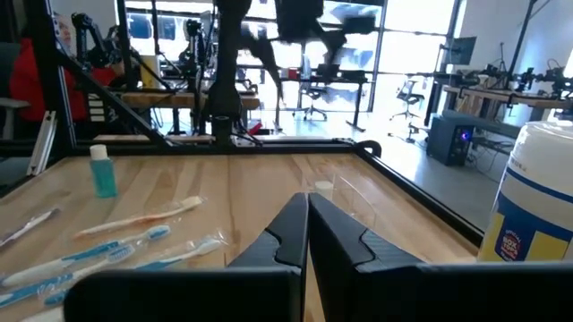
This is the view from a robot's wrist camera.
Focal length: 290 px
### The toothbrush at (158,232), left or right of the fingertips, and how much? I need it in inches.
About 7.3 in left, I think.

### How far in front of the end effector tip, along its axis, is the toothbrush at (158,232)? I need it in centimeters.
That'd be 24.1 cm.

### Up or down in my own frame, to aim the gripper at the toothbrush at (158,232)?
It's down.

